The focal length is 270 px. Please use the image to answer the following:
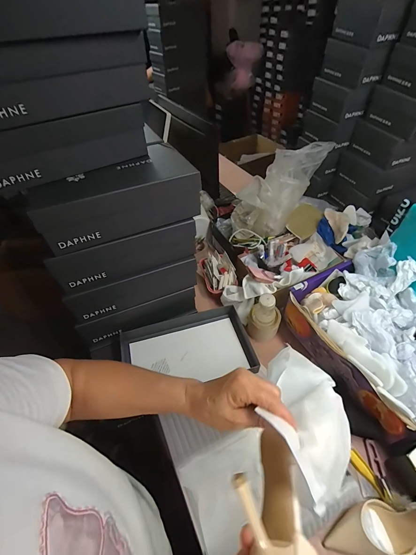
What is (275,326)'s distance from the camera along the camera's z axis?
0.742m

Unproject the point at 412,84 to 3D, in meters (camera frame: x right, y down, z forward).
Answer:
(0.579, -0.546, 0.760)

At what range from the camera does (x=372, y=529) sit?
1.586 ft

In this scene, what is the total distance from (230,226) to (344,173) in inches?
18.90

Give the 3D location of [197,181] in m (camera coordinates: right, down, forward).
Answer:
(-0.020, -0.186, 0.518)

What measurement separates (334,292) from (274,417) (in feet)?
1.825

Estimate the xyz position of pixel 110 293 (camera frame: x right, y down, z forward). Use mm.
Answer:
(-216, 36, 594)

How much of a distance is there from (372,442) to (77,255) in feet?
2.451

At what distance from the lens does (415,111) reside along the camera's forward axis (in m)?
0.760

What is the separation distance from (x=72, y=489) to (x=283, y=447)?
0.735 ft

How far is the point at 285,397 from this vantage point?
0.370 metres

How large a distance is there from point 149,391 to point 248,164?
212.3 cm

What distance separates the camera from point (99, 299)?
591 millimetres

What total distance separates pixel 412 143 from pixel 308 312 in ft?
2.090

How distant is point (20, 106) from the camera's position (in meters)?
0.389

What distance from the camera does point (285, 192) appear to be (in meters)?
0.872

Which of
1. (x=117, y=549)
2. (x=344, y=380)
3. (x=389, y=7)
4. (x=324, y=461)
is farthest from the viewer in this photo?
(x=389, y=7)

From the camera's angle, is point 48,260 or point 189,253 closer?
point 48,260

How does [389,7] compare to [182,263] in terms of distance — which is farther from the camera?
[389,7]

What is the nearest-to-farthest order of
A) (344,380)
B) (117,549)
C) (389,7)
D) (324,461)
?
(117,549), (324,461), (344,380), (389,7)

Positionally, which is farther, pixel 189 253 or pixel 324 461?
pixel 189 253

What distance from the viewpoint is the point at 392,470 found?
0.555 metres

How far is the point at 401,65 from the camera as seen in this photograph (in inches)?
30.21
